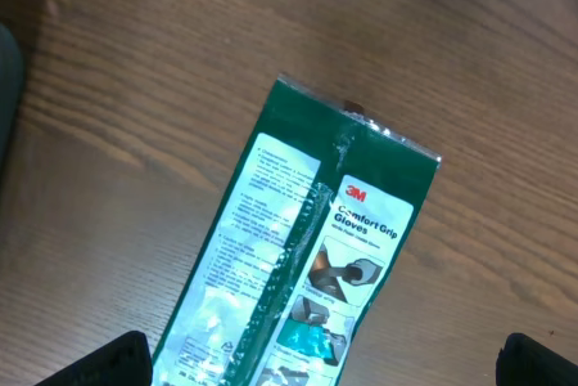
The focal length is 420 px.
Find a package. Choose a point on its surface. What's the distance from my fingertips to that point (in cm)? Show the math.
Where the fingertips would meet: at (317, 357), depth ~ 9.5 cm
Package: at (325, 194), depth ~ 30.6 cm
Forward = object depth - fingertip depth = 30.6 - 9.5 = 21.1 cm
Right of the fingertips ~ 0.3 cm
Down from the fingertips ~ -4.4 cm
Distance = sqrt(forward**2 + right**2 + down**2) = sqrt(21.1**2 + 0.3**2 + (-4.4)**2) = 21.6 cm
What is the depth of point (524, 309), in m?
0.337
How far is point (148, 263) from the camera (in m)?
0.313
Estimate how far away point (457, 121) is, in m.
0.325
